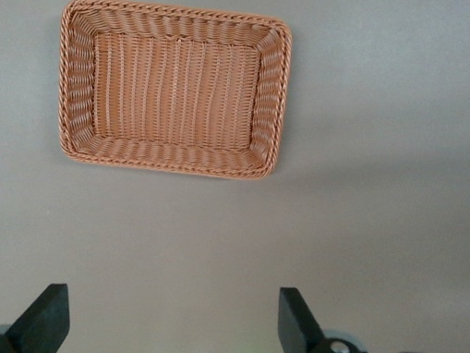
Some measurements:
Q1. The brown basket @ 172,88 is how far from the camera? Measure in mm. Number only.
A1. 600

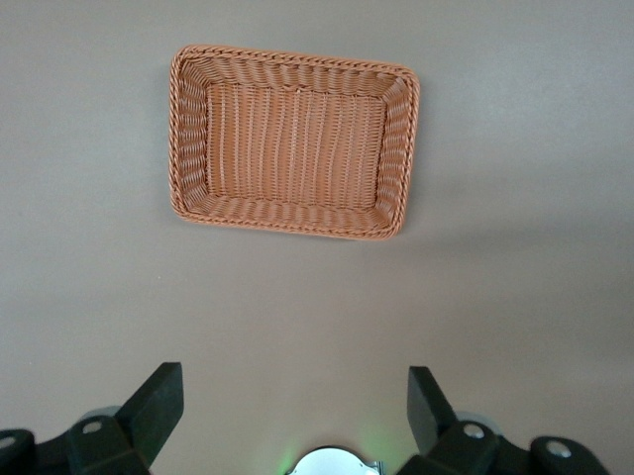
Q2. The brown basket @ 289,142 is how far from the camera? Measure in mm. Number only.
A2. 597

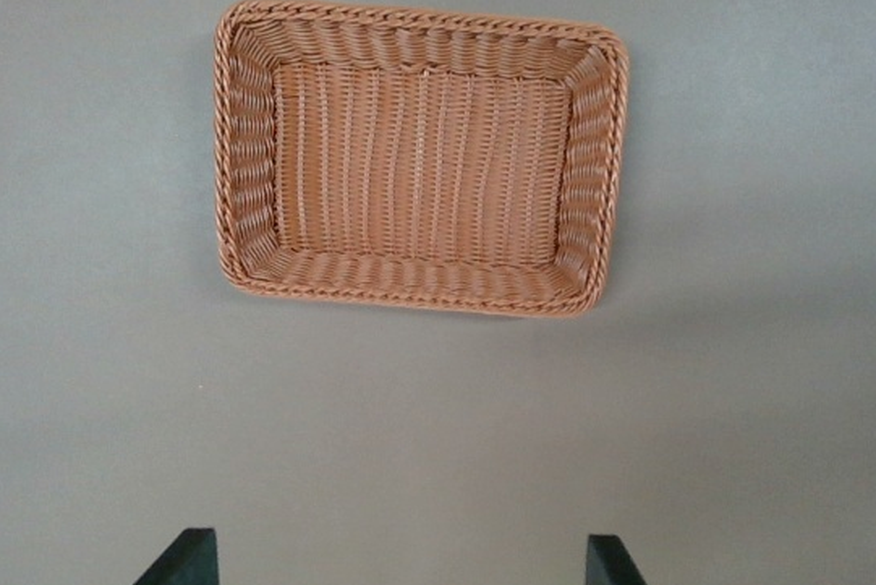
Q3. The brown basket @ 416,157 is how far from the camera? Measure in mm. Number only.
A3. 590

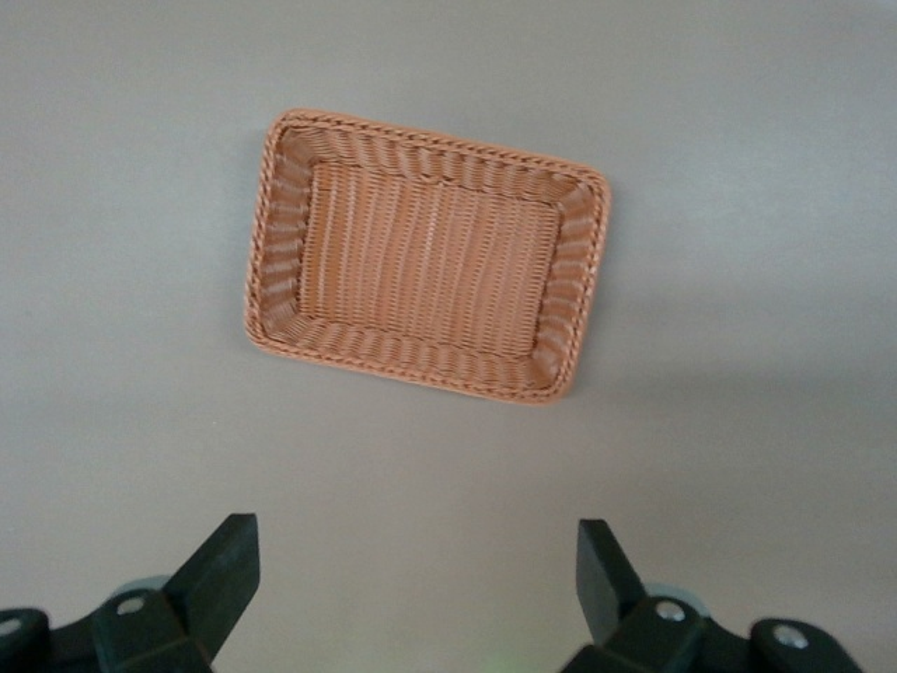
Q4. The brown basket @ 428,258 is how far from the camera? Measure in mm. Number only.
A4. 600

